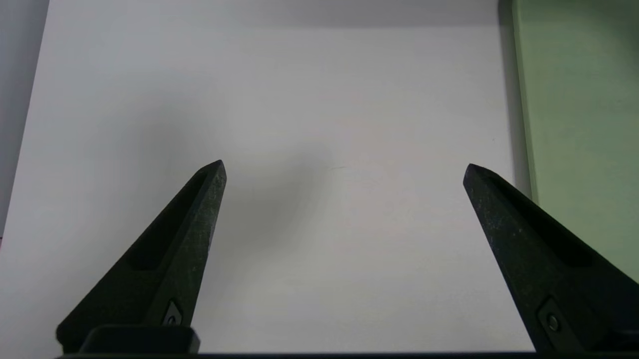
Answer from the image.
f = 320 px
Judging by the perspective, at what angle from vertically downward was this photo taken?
~12°
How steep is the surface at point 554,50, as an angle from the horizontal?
~0°
